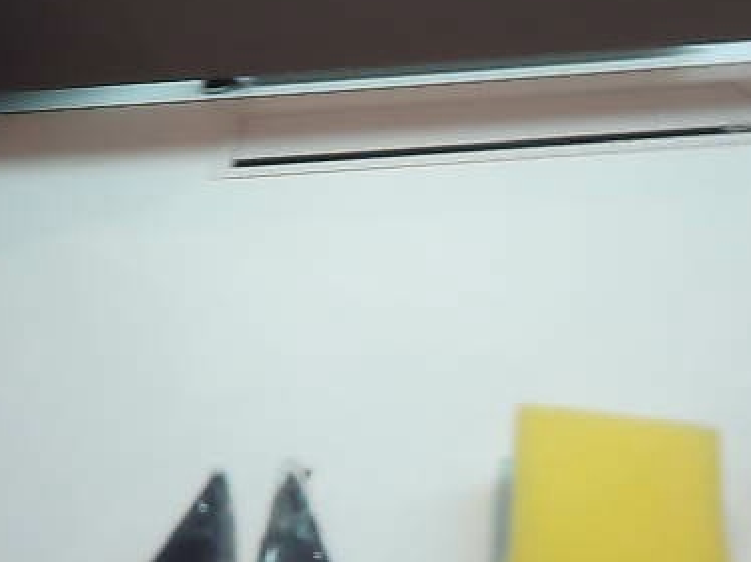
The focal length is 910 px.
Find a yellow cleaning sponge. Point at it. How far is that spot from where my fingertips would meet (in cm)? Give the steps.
Where the fingertips would meet: pixel (257, 514), depth ≈ 9.5 cm
Yellow cleaning sponge: pixel (617, 546), depth ≈ 27.1 cm
Forward = object depth - fingertip depth = 27.1 - 9.5 = 17.6 cm
Right of the fingertips ≈ 8.9 cm
Down from the fingertips ≈ 8.0 cm
Distance = sqrt(forward^2 + right^2 + down^2) = sqrt(17.6^2 + 8.9^2 + 8.0^2) = 21.3 cm
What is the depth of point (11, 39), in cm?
70.6
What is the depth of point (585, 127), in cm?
64.1
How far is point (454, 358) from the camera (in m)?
0.41
